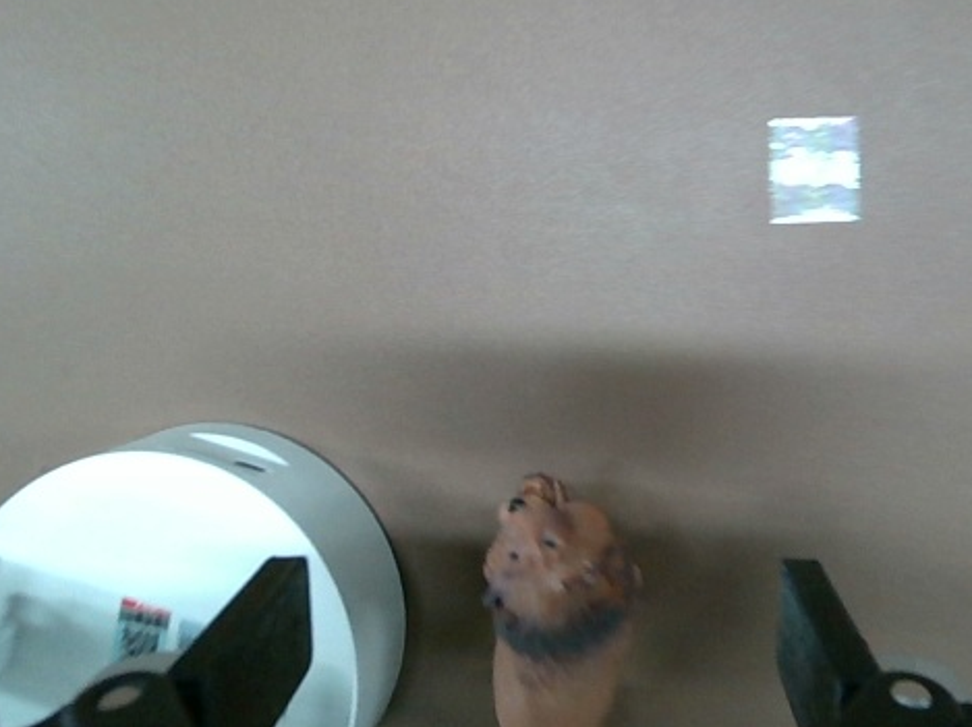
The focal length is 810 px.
The alignment correction needed for the lion statue seen at <554, 618> in the gripper's frame is 0 cm to the right and 1 cm down.
The Euclidean distance from the gripper fingertips to the white round stand seen at <197, 574> is 11 cm.
